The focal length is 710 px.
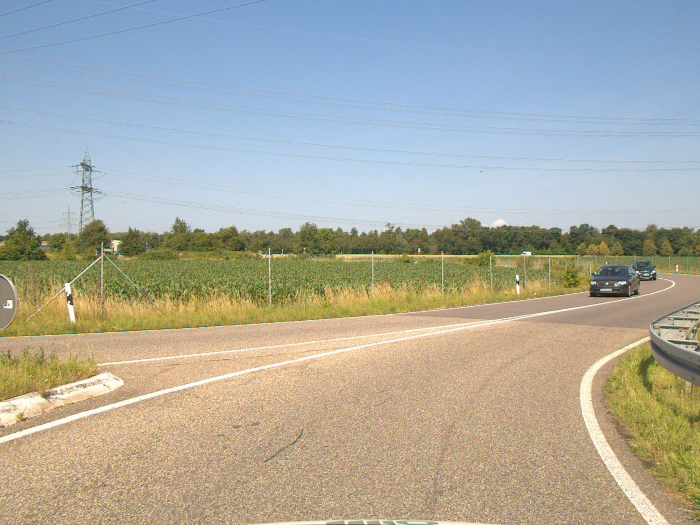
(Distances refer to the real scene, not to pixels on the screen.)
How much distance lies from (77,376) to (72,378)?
86mm

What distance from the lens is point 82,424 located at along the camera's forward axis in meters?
6.71

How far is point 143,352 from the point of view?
39.4 ft

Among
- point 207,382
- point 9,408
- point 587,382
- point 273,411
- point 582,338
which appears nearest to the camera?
point 9,408

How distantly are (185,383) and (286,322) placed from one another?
9984 millimetres

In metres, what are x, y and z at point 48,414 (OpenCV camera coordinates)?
(-2.91, 1.40, 6.79)

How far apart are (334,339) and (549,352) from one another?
163 inches

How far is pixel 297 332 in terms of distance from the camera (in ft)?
51.4

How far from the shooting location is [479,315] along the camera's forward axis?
21.1m

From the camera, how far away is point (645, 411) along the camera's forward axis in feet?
24.0

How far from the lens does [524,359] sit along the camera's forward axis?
38.7ft

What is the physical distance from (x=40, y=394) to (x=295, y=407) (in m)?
2.58

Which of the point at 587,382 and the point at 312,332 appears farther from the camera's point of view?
the point at 312,332

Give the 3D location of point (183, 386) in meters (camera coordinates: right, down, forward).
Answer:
(-2.03, 1.44, 8.58)

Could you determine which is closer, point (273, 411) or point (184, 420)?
point (184, 420)

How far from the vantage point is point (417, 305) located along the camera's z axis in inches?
951

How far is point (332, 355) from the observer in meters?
11.7

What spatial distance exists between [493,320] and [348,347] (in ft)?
24.8

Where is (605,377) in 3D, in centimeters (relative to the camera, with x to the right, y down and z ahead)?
(368, 158, 1020)

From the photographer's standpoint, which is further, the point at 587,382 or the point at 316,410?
the point at 587,382

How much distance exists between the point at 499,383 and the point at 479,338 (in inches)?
205

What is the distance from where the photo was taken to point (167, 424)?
21.5 feet

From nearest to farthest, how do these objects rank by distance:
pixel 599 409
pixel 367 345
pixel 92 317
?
pixel 599 409 < pixel 367 345 < pixel 92 317
